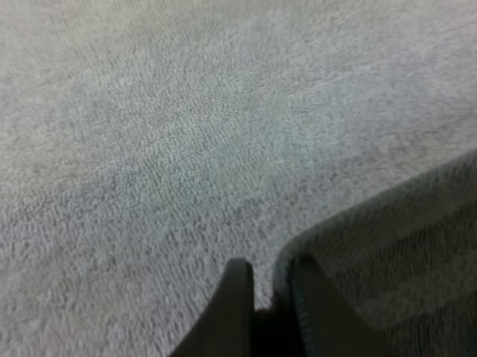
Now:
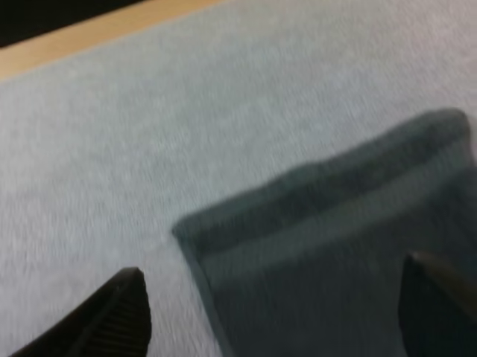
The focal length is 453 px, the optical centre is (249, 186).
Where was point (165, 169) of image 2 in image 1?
[109, 121]
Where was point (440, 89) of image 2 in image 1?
out of view
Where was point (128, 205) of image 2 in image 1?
[40, 184]
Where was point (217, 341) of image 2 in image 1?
out of view
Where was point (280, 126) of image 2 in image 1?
[304, 60]
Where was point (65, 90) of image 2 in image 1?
out of view
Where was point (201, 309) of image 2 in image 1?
out of view
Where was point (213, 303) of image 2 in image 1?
out of view
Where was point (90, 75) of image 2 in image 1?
out of view
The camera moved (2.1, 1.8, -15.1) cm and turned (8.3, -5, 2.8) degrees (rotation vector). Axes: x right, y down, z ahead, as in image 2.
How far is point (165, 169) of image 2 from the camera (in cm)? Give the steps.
In image 1: (109, 121)
Lens distortion: small
Corrected for the turn = (109, 121) rotated by (-8.3, 5, -2.8) degrees = (151, 194)
Shift in y = 194 - 169 = 25 px
Pixels from centre = 194 - 186 = 8 px
Depth = (focal length * move down - pixels from centre * move ahead) / shift = (453 * 1.8 - 8 * (-15.1)) / 25 = (815.4 - (-120.8)) / 25 = 936.2 / 25 = 37.4 cm
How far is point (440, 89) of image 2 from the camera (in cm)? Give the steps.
In image 1: out of view, so can't triangulate
Depth by eye ~ 41.6 cm
